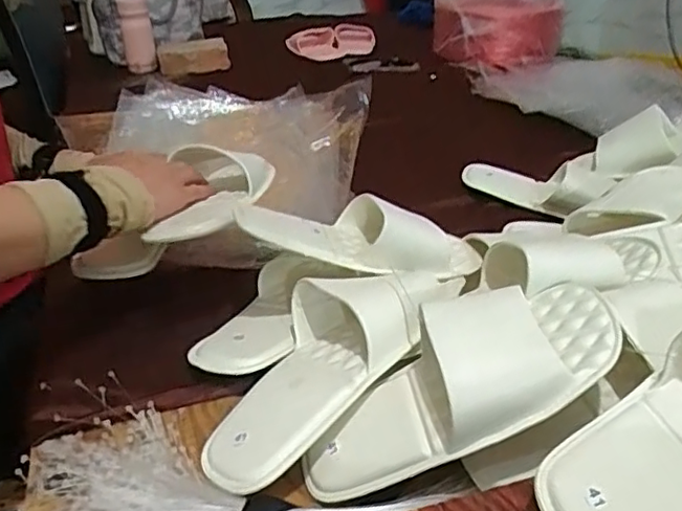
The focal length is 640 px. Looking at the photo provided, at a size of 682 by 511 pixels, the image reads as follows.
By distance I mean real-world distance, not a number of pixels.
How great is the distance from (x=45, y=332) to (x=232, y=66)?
1060 millimetres

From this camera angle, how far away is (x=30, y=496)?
433 mm

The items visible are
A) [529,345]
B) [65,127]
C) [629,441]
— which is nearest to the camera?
[629,441]

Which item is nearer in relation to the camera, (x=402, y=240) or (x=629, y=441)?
(x=629, y=441)

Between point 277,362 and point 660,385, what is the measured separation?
0.28 metres

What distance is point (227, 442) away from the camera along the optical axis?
0.46 meters

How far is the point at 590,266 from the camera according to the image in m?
0.49

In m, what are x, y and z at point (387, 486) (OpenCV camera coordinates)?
(0.030, 0.152, 0.420)

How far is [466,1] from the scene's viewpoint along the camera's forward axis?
163.4cm

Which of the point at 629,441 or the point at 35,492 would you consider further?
the point at 35,492

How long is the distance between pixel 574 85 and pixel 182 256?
0.98 meters

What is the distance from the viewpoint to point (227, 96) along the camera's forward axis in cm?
106.7

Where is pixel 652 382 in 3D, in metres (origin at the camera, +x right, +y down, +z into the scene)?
(0.191, 0.078, 0.390)

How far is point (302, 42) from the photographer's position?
168.4cm

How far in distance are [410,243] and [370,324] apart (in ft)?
0.33

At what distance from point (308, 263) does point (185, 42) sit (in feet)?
4.01

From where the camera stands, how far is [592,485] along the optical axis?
13.59 inches

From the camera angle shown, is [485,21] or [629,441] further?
[485,21]

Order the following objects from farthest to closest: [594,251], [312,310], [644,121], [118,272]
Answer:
1. [644,121]
2. [118,272]
3. [312,310]
4. [594,251]

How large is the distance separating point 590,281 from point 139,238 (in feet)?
1.29

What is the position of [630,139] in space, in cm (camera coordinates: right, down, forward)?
(39.1, -15.7, 86.0)

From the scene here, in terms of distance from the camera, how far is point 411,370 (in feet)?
1.54

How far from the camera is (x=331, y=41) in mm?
1683
